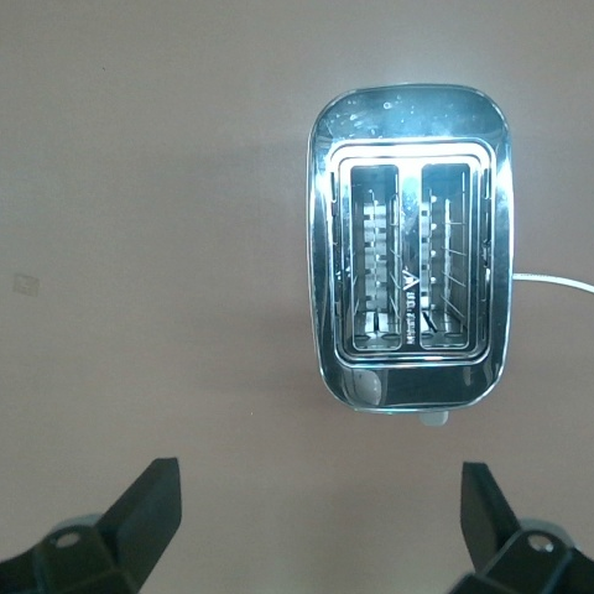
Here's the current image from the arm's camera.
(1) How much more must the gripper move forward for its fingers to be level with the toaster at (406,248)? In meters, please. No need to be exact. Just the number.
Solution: 0.21
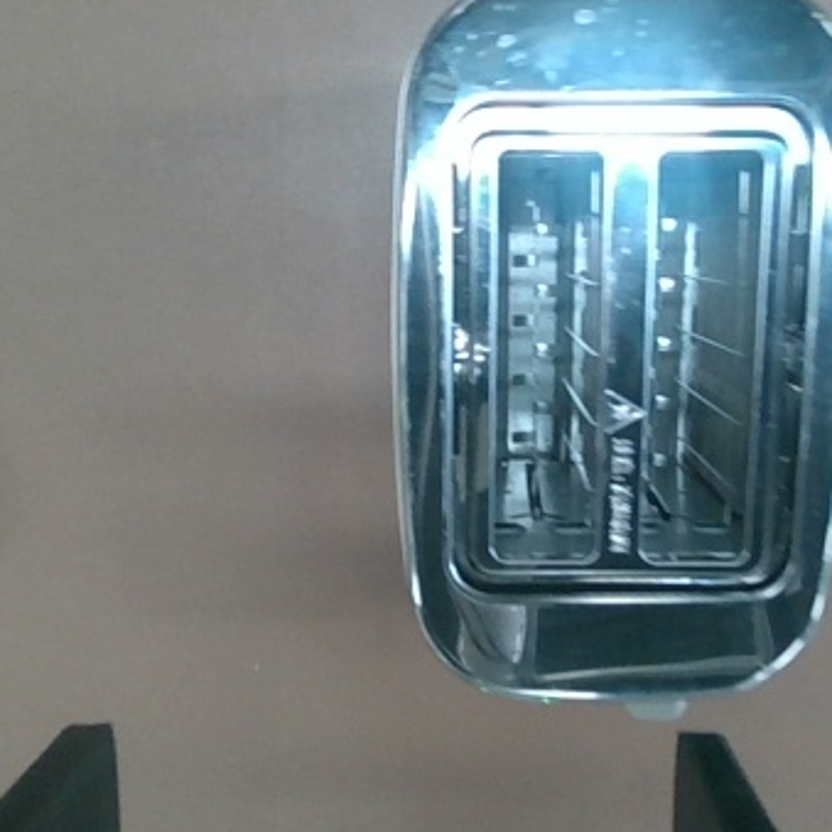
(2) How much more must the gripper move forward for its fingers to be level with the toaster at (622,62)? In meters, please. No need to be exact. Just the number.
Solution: 0.16
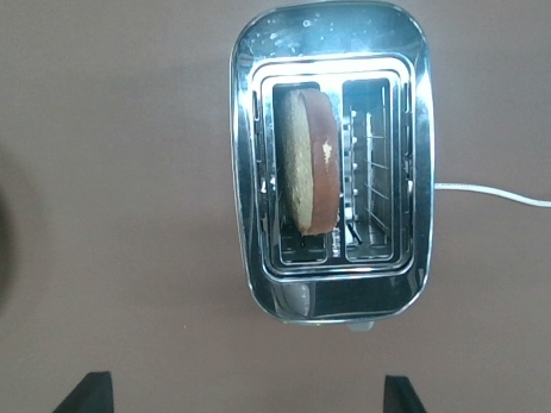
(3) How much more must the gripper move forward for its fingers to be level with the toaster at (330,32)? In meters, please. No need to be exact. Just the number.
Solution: 0.19
